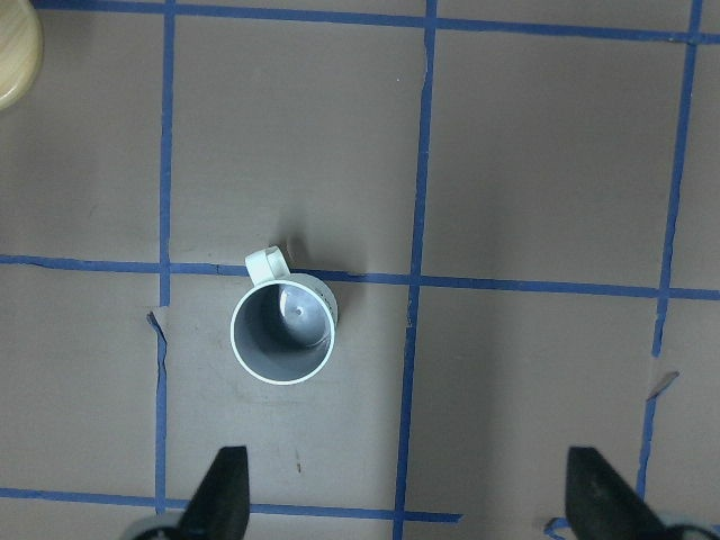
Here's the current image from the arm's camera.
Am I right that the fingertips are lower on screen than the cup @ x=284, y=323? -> yes
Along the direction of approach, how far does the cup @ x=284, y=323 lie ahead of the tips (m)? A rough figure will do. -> 0.35 metres
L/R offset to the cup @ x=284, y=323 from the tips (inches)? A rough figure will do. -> 4 inches left
